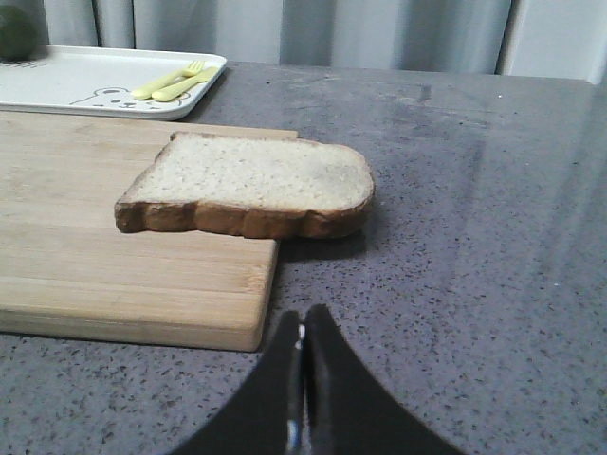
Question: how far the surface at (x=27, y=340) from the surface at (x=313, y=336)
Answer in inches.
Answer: 6.4 in

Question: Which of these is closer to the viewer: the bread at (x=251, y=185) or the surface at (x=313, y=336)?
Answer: The surface at (x=313, y=336)

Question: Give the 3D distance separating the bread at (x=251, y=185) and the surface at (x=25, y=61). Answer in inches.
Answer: 20.6 in

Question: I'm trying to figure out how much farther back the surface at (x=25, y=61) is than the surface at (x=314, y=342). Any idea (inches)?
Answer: 20.8 in

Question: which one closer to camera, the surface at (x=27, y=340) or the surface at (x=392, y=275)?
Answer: The surface at (x=27, y=340)

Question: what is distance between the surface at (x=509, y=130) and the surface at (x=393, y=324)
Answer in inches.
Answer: 13.3 in

